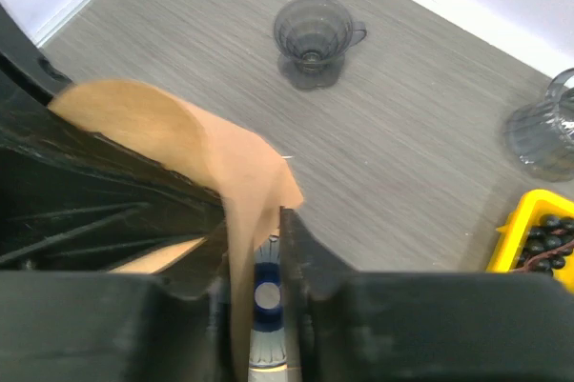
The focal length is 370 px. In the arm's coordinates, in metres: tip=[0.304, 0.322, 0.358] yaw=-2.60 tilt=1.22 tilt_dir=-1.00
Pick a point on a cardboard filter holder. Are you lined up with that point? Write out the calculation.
Cardboard filter holder: at (191, 141)
Going straight down, the gripper lands at: (291, 277)
Gap right in the picture ≈ -0.019 m
Gap up in the picture ≈ 0.015 m
Picture right, in the arm's axes = (cos(yaw), sin(yaw)) = (cos(-2.60), sin(-2.60)) = (-0.857, -0.516)
Picture up, in the arm's axes = (-sin(yaw), cos(yaw)) = (0.516, -0.857)
Move = gap right * picture right + gap up * picture up = -0.019 * (-0.857, -0.516) + 0.015 * (0.516, -0.857) = (0.024, -0.003) m
Target = tip + move = (0.304, 0.322) + (0.024, -0.003) = (0.328, 0.319) m
Length of the move = sqrt(0.024^2 + (-0.003)^2) = 0.024 m
Lined up (within 0.02 m)? 0.024 >= 0.02, so no
